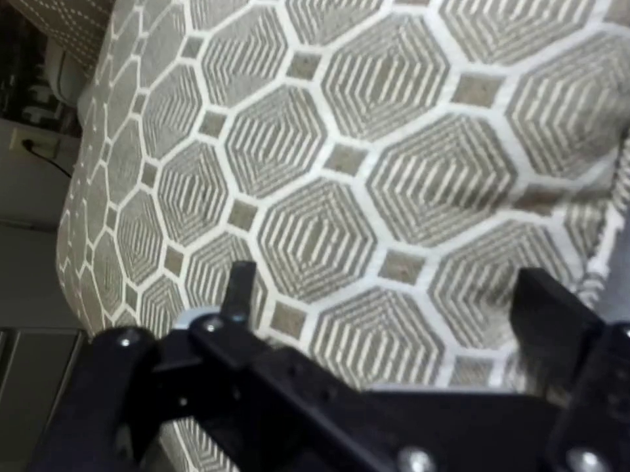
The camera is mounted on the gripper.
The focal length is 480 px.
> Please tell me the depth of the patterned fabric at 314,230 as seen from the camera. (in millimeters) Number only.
188
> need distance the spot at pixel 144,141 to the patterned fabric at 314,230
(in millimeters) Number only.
119
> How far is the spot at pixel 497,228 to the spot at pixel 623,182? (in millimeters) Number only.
39
